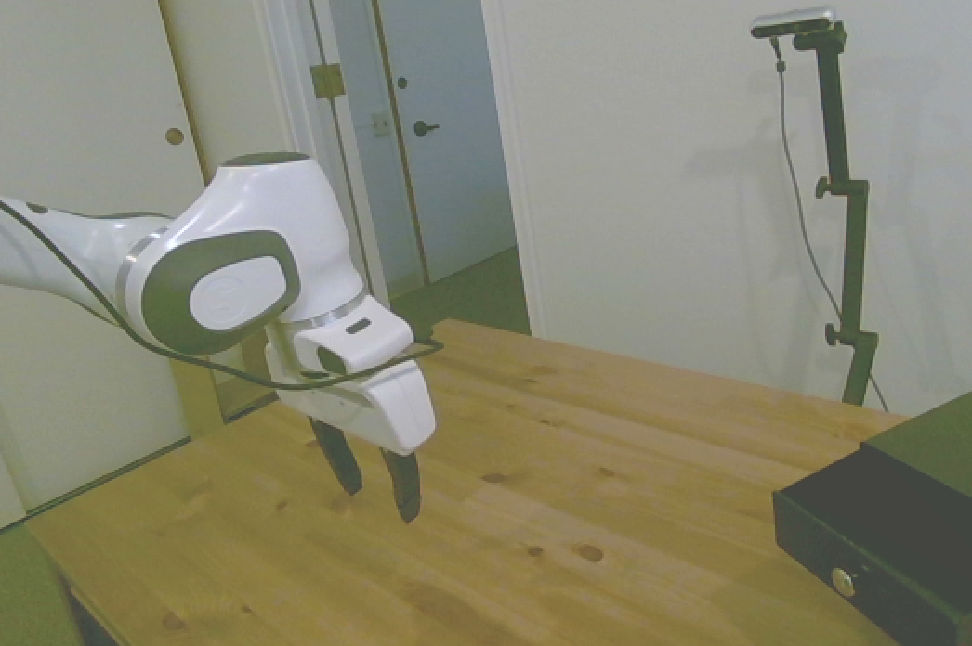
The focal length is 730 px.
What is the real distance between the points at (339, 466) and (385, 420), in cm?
15.2
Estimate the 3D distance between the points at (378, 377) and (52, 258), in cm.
25.3
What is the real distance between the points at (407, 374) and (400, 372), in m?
0.007
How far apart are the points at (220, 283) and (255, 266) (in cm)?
2.7
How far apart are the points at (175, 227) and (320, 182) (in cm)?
10.9
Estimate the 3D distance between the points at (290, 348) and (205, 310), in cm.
10.5
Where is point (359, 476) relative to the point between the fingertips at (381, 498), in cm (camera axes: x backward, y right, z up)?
-2.7, -2.9, 1.3
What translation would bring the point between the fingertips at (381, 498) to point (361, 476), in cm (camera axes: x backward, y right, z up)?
-2.8, -2.8, 1.2
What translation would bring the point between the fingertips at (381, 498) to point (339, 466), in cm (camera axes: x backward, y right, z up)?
-0.7, -4.3, 2.8
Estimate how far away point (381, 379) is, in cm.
58.4
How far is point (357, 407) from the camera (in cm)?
62.1
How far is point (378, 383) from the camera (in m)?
0.58
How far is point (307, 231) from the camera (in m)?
0.57
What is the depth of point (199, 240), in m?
0.52
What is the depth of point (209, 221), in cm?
53.0
